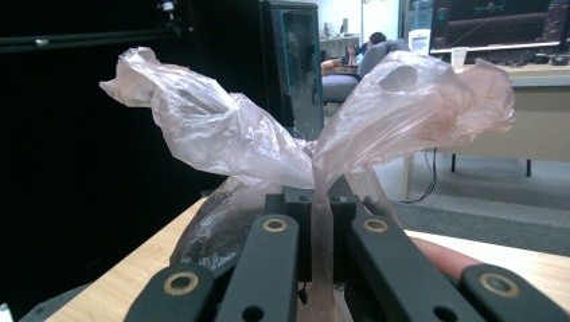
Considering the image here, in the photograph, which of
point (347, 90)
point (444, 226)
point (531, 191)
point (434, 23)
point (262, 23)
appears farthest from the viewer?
point (347, 90)

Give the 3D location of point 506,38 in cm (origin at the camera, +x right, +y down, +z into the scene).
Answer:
(136.3, -75.5, 178.3)

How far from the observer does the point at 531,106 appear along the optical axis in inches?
49.97

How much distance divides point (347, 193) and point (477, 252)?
1.600ft

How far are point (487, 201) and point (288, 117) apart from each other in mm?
1202

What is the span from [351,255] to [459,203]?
72.32 inches

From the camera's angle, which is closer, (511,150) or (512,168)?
(511,150)

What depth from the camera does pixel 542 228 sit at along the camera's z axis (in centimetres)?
137.2

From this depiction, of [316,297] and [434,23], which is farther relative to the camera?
[434,23]

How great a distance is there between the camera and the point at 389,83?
0.092m

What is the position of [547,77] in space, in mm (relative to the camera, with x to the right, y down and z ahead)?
(1078, -343, 1189)

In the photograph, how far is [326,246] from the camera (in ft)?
0.261

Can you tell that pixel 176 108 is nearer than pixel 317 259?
No

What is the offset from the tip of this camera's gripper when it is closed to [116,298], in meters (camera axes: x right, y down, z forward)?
(-0.271, 0.209, 0.340)

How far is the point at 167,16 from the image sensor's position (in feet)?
3.937

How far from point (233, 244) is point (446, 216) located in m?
1.698

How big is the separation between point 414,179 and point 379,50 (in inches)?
74.90

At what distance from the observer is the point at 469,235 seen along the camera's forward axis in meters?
1.388

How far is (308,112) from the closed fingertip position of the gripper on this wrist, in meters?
1.771

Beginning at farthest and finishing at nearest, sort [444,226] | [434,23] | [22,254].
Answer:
[434,23] → [444,226] → [22,254]

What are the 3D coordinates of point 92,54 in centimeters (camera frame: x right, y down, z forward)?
(-67.5, -37.4, 101.8)

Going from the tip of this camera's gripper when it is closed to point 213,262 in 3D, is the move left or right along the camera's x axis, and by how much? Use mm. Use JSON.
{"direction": "left", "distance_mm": 33}

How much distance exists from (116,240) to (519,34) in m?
2.430

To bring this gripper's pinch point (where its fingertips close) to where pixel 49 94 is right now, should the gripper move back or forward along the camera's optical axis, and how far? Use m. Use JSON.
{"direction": "forward", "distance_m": 0.812}

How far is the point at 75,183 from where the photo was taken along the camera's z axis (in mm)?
1022

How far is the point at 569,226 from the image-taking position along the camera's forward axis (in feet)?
4.504

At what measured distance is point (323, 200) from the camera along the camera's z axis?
8.1cm
